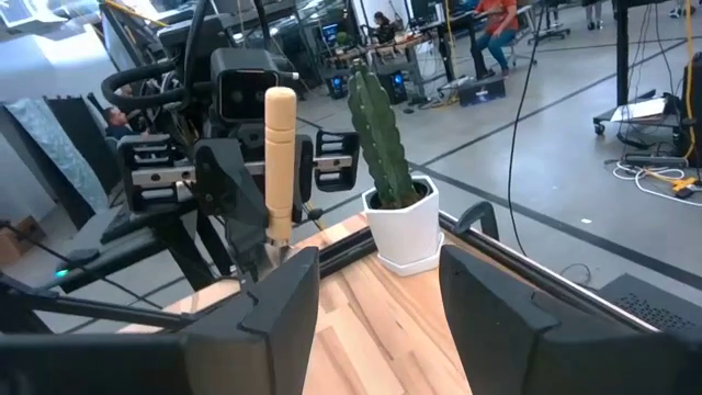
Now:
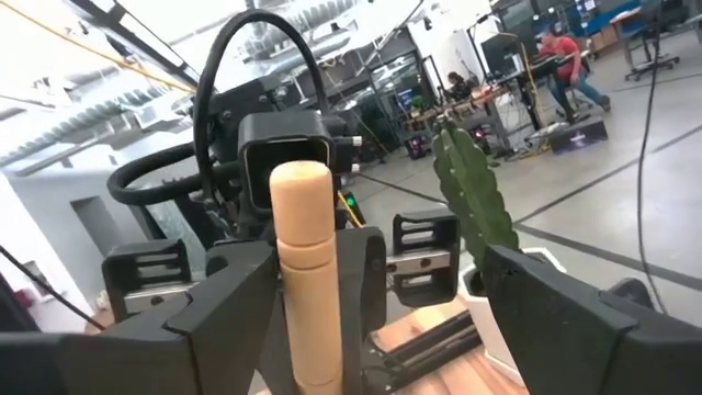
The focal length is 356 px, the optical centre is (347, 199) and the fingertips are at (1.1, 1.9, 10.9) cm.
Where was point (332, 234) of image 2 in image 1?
[294, 127]
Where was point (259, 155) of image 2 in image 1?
[229, 80]
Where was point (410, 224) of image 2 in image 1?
[328, 136]
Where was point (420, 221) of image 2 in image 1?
[335, 134]
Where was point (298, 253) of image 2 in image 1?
[278, 134]
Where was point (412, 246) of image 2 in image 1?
[328, 152]
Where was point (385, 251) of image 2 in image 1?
[312, 151]
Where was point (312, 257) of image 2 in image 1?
[285, 136]
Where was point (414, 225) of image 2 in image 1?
[330, 137]
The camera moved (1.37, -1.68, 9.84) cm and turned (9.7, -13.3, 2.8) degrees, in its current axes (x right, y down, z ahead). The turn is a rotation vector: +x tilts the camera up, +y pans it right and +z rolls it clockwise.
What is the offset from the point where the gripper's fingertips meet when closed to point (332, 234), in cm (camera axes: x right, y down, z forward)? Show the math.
Match in image 1: (294, 127)
Lens distortion: small
With the camera's turn undone = (294, 127) rotated by (-9.7, 13.3, -2.8) degrees = (376, 189)
Parallax in y = 189 − 234 = -45 px
Pixels from centre = 189 − 199 = -10 px
Depth = (focal length × move down − pixels from centre × move ahead) ÷ parallax = (356 × (-1.68) − (-10) × 9.84) ÷ (-45) = (-598.08 − (-98.4)) ÷ (-45) = -499.68 ÷ (-45) = 11.1 cm
Right of the camera = (x − centre x) × depth ÷ focal length = (332 − 347) × 11.1 ÷ 356 = -0.5 cm
Down from the camera = (y − centre y) × depth ÷ focal length = (234 − 199) × 11.1 ÷ 356 = 1.1 cm
From the fingertips = (right, down, depth) − fingertips = (-0.5, 1.1, 11.1) − (1.1, 1.9, 10.9) = (-1.6, -0.8, 0.2) cm
Would the fingertips close on that exact spot? yes
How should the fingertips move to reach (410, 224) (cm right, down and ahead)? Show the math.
Match in image 1: (328, 136)
Lens distortion: small
With the camera's turn undone = (328, 136) rotated by (-9.7, 13.3, -2.8) degrees = (410, 196)
Parallax in y = 196 − 224 = -28 px
Pixels from centre = 196 − 199 = -3 px
Depth = (focal length × move down − pixels from centre × move ahead) ÷ parallax = (356 × (-1.68) − (-3) × 9.84) ÷ (-28) = (-598.08 − (-29.52)) ÷ (-28) = -568.56 ÷ (-28) = 20.3 cm
Right of the camera = (x − centre x) × depth ÷ focal length = (410 − 347) × 20.3 ÷ 356 = 3.6 cm
Down from the camera = (y − centre y) × depth ÷ focal length = (224 − 199) × 20.3 ÷ 356 = 1.4 cm
From the fingertips = (right, down, depth) − fingertips = (3.6, 1.4, 20.3) − (1.1, 1.9, 10.9) = (2.5, -0.5, 9.4) cm
Would the fingertips close on that exact spot? no
